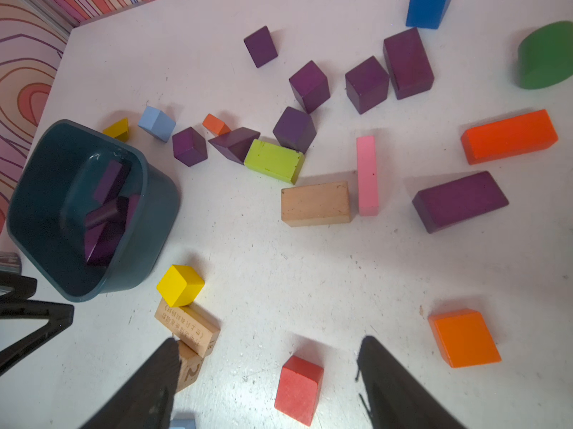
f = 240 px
(1) i need the depth for pixel (427, 307)
I need it in centimeters. Number only.
Solution: 20.3
(2) i need the depth for pixel (58, 87)
I need it in centimeters. Number only.
Solution: 46.7
(3) i need the depth for pixel (347, 63)
I need it in centimeters. Number only.
Solution: 27.5
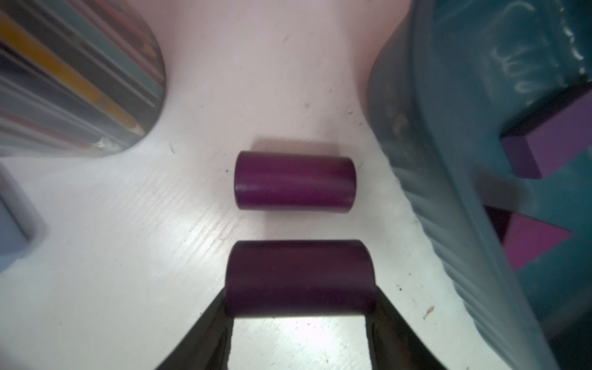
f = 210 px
(4) i need the depth for pixel (210, 233)
I need it in centimeters. Number only.
Solution: 12.7
(5) i need the depth for pixel (229, 86)
I need it in centimeters. Number only.
Solution: 11.9
(6) i need the depth for pixel (136, 357)
I need it in centimeters. Number only.
Solution: 13.0
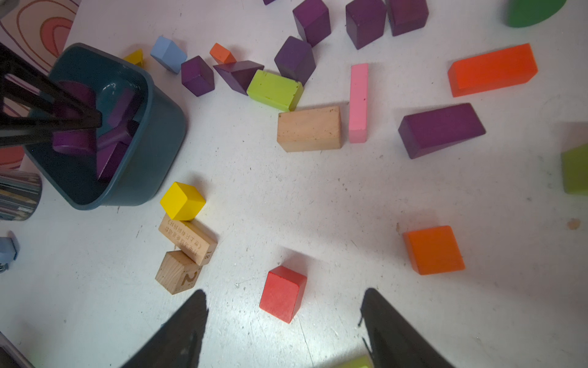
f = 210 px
(7) i need the depth for pixel (448, 155)
I need it in centimeters. Number only.
Solution: 18.1
(8) i need the depth for pixel (430, 169)
I need it in centimeters. Number only.
Solution: 18.3
(9) i need the depth for pixel (516, 205)
I need it in centimeters. Number only.
Solution: 15.9
